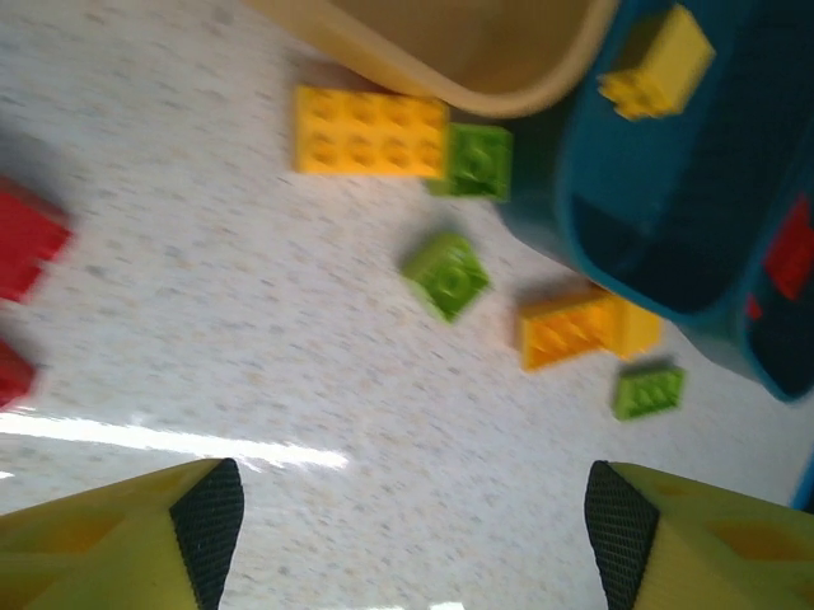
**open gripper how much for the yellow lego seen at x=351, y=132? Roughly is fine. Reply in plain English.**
My estimate is 31 millimeters.

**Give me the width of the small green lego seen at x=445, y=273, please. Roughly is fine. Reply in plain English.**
35 millimeters wide.

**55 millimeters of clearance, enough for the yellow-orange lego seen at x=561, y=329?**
Yes

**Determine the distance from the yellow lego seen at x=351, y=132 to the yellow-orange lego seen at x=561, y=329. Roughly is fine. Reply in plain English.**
About 161 millimeters apart.

